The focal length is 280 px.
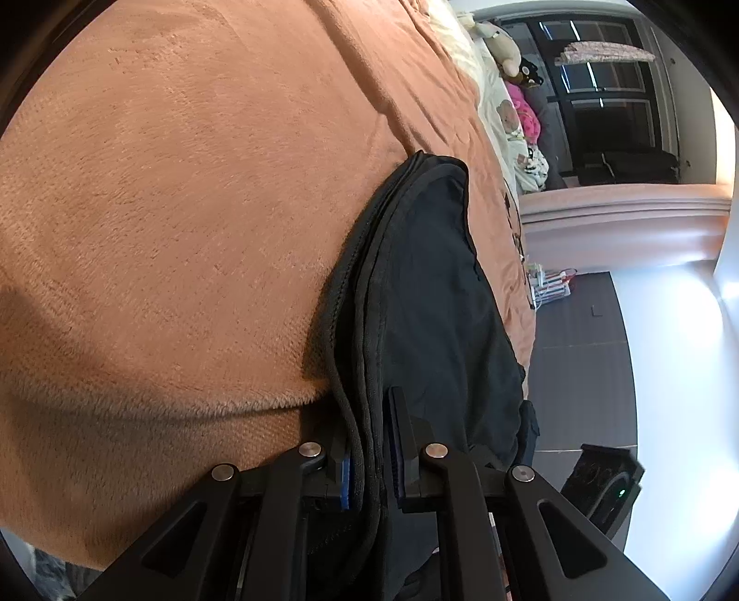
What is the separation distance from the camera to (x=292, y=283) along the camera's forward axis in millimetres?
101

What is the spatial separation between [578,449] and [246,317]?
70.52 inches

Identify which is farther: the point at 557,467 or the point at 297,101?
the point at 557,467

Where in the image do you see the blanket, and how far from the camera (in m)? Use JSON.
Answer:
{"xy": [162, 231], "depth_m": 0.061}

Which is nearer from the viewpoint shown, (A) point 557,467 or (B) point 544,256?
(A) point 557,467

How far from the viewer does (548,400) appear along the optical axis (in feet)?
4.724

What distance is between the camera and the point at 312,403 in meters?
0.103

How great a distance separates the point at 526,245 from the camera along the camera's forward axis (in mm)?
1679

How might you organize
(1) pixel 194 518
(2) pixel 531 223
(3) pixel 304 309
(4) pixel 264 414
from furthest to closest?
(2) pixel 531 223 > (3) pixel 304 309 > (4) pixel 264 414 > (1) pixel 194 518

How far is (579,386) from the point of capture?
137.0cm

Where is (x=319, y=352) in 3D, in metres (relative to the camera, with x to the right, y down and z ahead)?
(-0.019, 0.013, 0.109)

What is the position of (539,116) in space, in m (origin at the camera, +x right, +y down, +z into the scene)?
(1.061, -1.262, 1.189)

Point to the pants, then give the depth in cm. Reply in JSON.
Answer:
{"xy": [439, 301], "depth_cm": 19.3}

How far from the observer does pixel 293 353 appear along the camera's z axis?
0.324 ft

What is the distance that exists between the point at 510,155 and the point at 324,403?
1493 millimetres

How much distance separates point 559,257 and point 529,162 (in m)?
0.716

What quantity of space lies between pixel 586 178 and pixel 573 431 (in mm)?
2061

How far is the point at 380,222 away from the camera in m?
0.143

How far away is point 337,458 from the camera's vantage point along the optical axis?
0.249 feet
